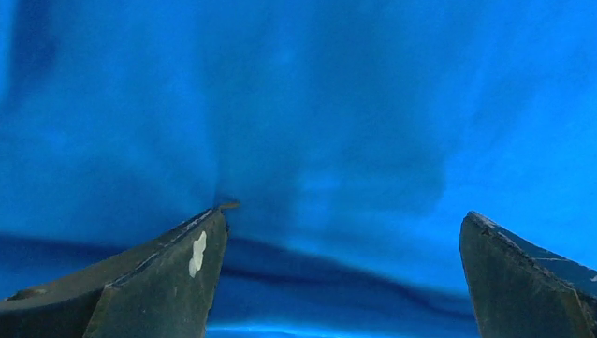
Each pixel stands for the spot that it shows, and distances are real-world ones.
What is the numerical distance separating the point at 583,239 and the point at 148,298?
0.603 ft

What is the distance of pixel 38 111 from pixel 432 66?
127mm

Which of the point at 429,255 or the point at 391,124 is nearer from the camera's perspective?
the point at 391,124

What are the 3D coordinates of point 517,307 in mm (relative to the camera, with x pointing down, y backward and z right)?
(34, -94, 54)

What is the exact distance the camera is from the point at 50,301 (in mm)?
70

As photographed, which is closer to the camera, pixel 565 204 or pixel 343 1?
pixel 343 1

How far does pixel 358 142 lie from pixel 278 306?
0.288 ft

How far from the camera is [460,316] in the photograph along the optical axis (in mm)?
194

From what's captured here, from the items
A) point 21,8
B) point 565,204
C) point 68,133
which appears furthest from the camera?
point 565,204

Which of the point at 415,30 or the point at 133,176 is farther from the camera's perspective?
the point at 133,176

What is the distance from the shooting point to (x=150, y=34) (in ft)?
0.403

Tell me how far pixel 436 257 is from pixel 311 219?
0.060m

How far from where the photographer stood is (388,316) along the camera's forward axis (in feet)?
0.624

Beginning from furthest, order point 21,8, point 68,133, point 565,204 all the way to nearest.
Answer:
point 565,204, point 68,133, point 21,8

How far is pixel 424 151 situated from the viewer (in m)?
0.146

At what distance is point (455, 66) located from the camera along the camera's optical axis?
13.0 centimetres

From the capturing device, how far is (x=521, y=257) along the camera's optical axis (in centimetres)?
9.3

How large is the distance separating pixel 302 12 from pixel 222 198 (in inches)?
2.86

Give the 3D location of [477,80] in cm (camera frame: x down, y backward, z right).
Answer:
(-3.0, -13.3, 6.2)

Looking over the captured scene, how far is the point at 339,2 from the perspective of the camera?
11.9 cm

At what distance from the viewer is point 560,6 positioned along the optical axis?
0.122 m

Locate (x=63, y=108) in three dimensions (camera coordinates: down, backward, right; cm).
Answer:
(-1.9, -13.5, -7.4)

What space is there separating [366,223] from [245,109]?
0.216ft
